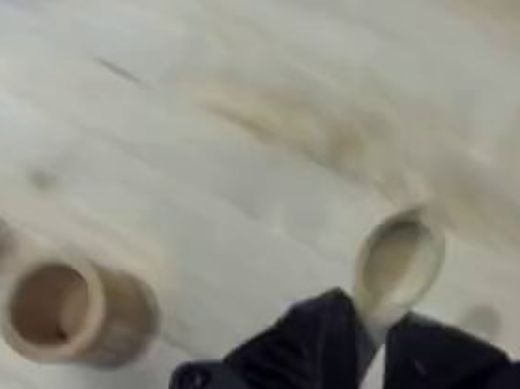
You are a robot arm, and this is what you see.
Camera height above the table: 40.4 cm
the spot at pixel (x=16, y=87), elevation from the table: 0.0 cm
